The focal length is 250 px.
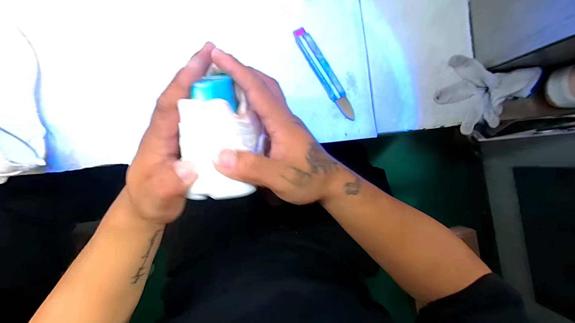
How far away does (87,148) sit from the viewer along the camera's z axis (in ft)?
1.242

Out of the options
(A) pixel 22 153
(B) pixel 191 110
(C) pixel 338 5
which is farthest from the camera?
(C) pixel 338 5

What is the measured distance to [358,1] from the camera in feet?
1.356

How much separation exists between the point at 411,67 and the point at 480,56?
0.117m

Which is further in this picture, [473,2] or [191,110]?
[473,2]

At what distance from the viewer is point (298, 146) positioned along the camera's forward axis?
0.221 m

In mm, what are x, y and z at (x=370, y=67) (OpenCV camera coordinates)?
(140, -158, 419)

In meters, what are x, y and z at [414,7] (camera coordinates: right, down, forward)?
(0.215, -0.262, 0.421)

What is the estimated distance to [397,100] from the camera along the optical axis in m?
0.418

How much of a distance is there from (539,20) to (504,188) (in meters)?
0.913

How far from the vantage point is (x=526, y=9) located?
0.356 meters

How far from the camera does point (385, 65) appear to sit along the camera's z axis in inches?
16.50

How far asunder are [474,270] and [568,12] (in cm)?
34.1

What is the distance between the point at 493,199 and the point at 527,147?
0.921 ft

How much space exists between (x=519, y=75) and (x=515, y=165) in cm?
81.2

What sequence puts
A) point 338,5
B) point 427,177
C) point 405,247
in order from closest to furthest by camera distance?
point 405,247
point 338,5
point 427,177

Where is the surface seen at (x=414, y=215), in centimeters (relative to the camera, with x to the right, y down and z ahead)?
(14.0, 5.9, 27.4)

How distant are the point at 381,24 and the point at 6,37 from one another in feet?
1.820

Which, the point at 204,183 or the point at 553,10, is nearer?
the point at 204,183

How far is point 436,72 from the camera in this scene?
43.0 cm

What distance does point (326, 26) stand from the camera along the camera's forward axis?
0.408 meters

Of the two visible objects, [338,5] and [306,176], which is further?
[338,5]

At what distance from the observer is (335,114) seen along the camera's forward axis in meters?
0.411
